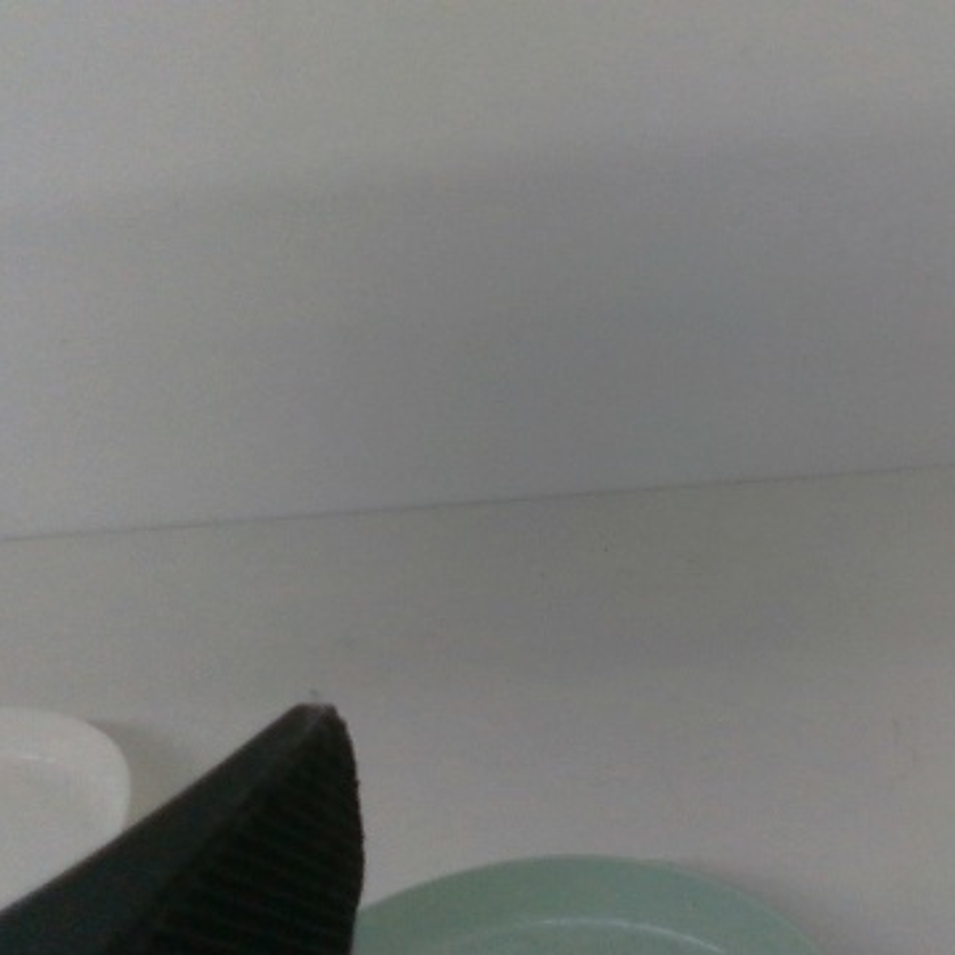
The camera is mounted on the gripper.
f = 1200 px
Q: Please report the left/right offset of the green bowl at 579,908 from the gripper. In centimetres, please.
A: left by 2.9 centimetres
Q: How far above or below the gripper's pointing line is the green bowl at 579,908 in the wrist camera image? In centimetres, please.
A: down by 17.0 centimetres
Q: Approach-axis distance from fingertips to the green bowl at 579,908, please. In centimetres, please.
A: 19.0 centimetres
